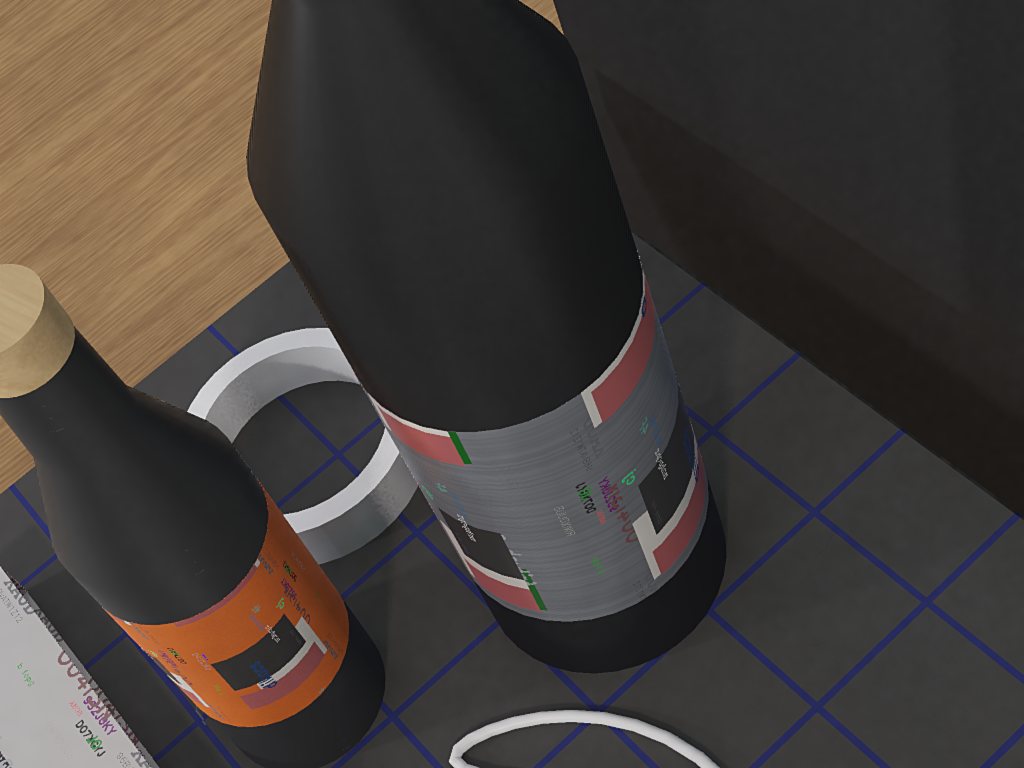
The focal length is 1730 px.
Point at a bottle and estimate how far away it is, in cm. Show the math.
Pixel: (184, 545)
Edges: (87, 590), (236, 450)
Apparent size = √((236 − 87)² + (590 − 450)²) = 204 px
Actual size ≈ 5.8 cm
Depth = focal length × actual size / apparent size = 1730 × 5.8 / 204 = 49.2 cm
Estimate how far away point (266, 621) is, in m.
0.53
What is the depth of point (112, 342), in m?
1.58
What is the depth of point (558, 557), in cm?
52.6
